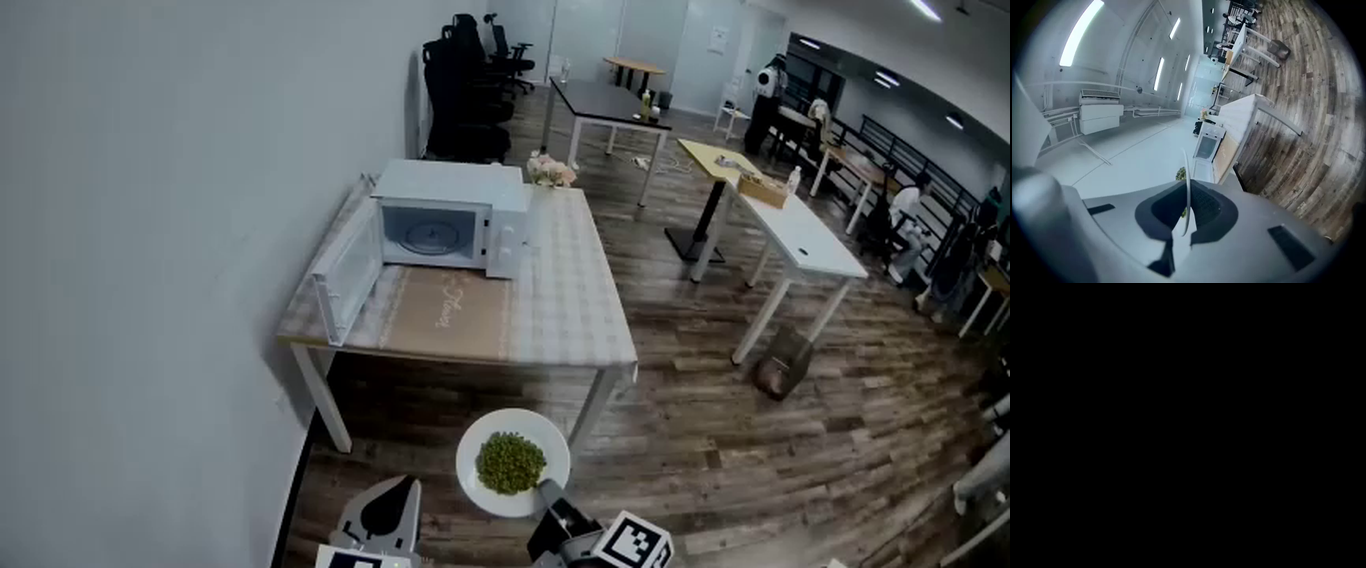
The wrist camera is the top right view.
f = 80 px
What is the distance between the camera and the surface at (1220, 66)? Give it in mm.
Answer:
4360
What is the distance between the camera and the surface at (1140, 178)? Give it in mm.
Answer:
868
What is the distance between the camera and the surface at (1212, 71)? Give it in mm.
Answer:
4536
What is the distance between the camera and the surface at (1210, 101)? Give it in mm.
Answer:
5101
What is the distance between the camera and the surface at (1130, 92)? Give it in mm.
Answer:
2306
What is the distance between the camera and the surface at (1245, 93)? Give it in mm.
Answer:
1941
